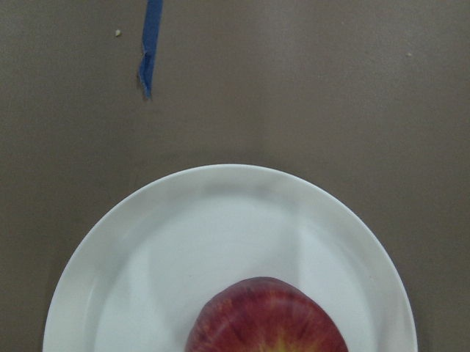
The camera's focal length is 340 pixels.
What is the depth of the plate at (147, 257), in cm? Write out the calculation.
Actual size ≈ 16.6 cm
Opposite edges: (70, 258), (389, 258)
Size in pixels = 389 - 70 = 319 px
Distance from the camera = focal length · actual size / size in pixels = 340 · 16.6 / 319 = 17.7 cm
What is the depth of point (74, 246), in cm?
19.6
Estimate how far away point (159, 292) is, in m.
0.189
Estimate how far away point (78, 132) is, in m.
0.204
